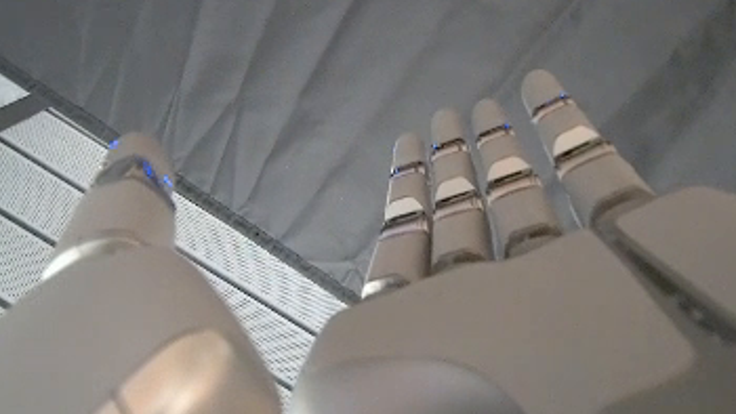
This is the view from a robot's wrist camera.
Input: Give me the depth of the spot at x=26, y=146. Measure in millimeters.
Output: 1547 mm or so.
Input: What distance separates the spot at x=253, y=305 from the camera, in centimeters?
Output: Roughly 160.8 cm.
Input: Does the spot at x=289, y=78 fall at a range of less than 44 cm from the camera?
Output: nope
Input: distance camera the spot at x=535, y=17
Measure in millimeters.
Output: Close to 490 mm.
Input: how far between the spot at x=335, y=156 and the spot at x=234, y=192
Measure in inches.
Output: Close to 7.8 in.
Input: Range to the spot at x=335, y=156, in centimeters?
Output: Maybe 66.8 cm.
